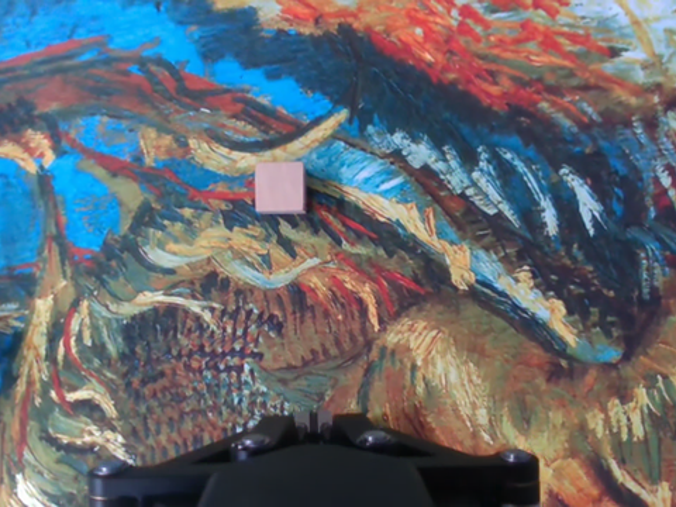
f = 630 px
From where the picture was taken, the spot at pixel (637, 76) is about 40.8 cm away.
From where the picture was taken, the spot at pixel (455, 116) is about 40.9 cm away.
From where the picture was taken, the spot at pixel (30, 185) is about 41.0 cm away.
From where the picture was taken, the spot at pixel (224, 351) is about 41.0 cm away.
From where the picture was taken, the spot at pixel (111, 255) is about 41.0 cm away.
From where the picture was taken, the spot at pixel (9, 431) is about 41.1 cm away.
